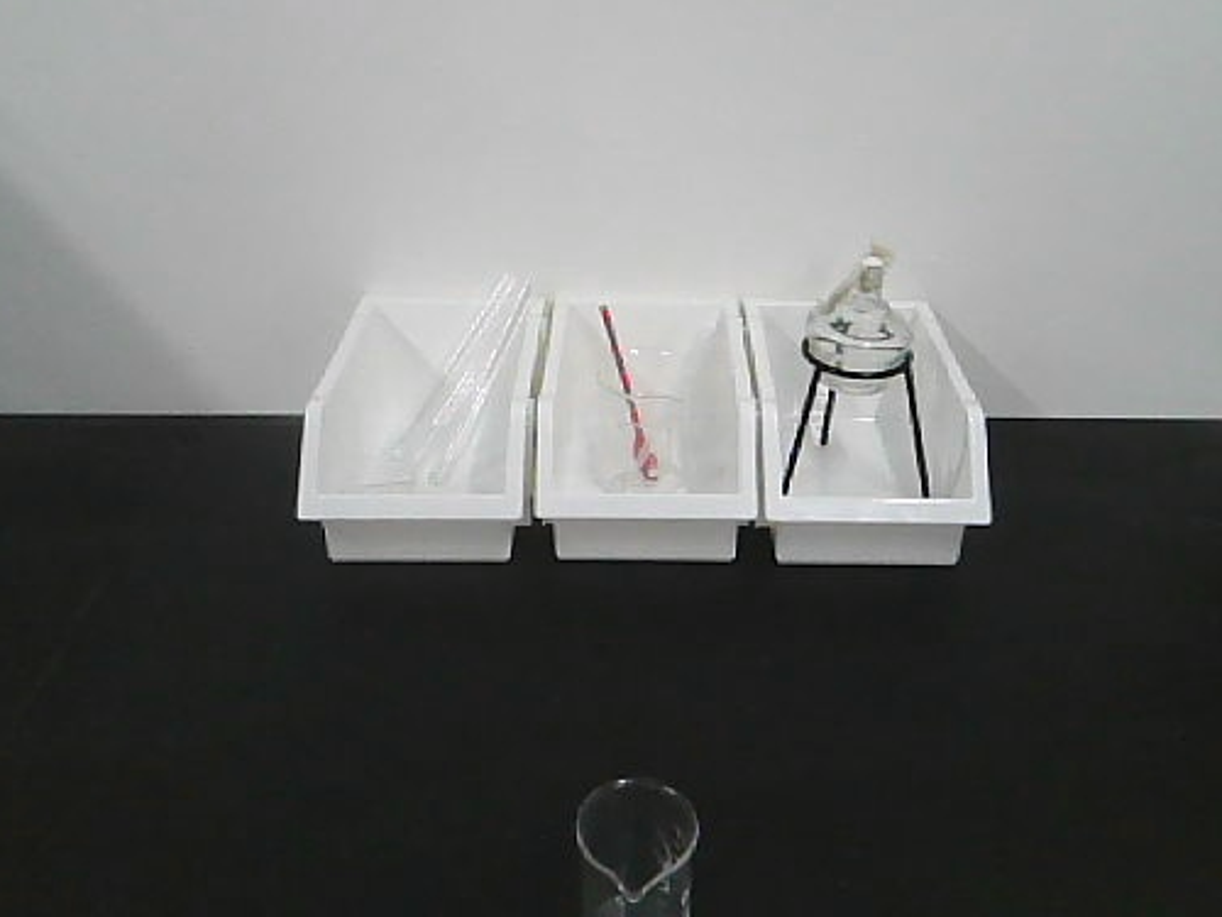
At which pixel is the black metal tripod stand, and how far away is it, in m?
(827, 407), 1.022 m
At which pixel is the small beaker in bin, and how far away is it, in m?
(619, 465), 0.966 m
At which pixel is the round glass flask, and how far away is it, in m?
(856, 336), 0.906 m
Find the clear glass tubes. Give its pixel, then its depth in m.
(470, 387), 1.004 m
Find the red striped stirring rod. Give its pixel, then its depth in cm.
(648, 460), 96.2 cm
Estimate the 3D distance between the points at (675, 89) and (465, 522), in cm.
37.0
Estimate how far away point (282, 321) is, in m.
1.025
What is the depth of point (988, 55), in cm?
93.0
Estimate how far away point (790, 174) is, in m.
0.964
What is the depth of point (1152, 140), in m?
0.963
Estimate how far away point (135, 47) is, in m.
0.937
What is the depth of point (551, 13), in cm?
91.6
